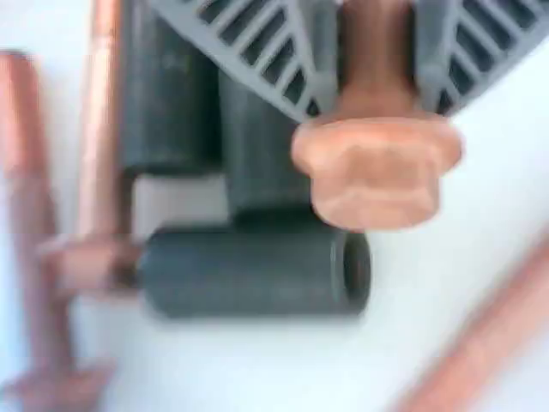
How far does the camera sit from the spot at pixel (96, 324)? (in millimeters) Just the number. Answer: 141
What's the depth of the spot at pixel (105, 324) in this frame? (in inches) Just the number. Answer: 5.6
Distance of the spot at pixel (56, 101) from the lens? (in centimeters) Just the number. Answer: 14.2
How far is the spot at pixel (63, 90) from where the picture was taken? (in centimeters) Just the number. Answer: 14.2
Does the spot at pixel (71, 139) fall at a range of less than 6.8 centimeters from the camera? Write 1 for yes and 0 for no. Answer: 0
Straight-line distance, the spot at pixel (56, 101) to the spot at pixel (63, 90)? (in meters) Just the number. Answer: 0.005
